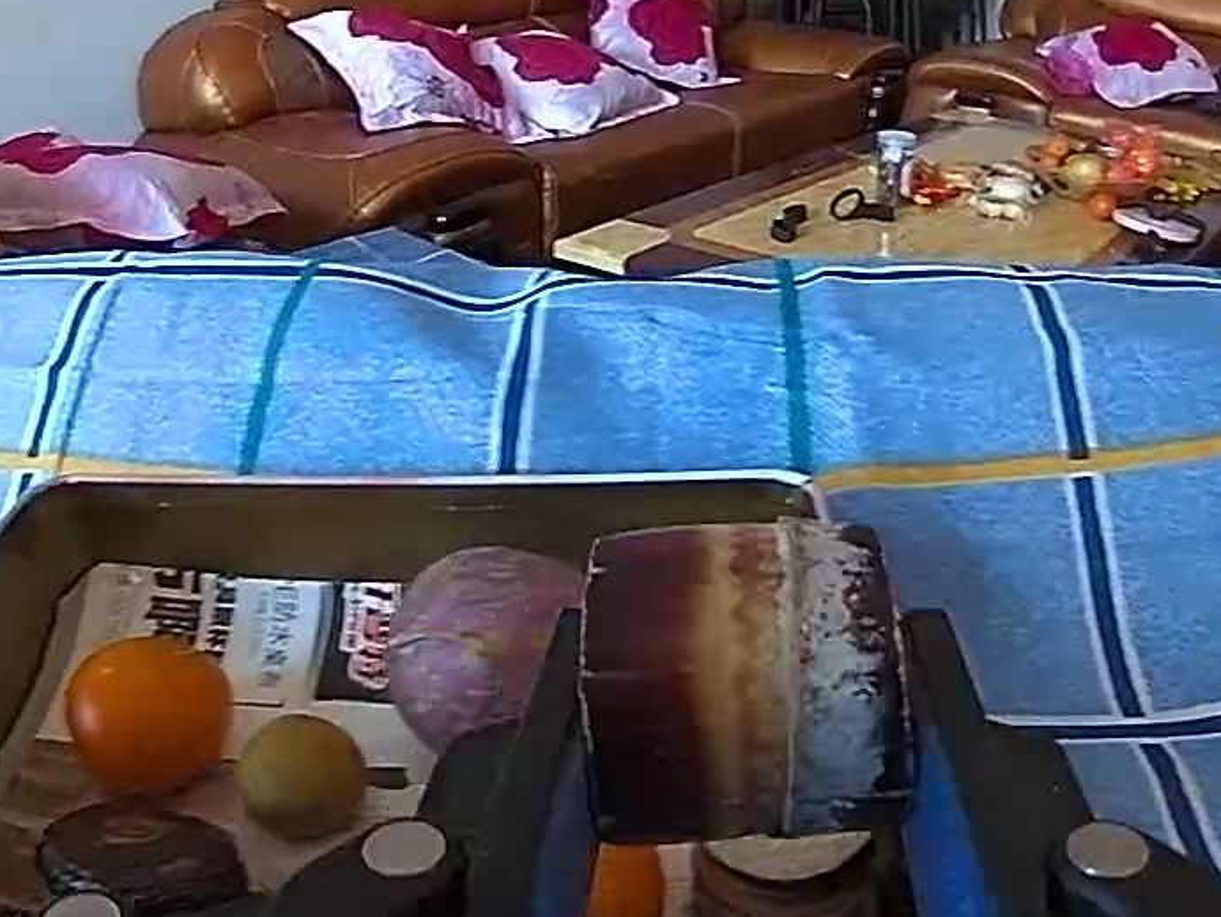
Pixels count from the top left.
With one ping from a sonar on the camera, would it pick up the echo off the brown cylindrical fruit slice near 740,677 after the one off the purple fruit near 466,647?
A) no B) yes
A) no
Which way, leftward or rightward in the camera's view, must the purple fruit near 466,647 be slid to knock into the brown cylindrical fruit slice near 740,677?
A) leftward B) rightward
B) rightward
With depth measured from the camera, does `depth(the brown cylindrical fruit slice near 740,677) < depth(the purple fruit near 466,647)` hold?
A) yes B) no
A) yes
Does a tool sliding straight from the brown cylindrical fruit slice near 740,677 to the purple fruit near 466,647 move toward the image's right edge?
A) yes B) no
B) no
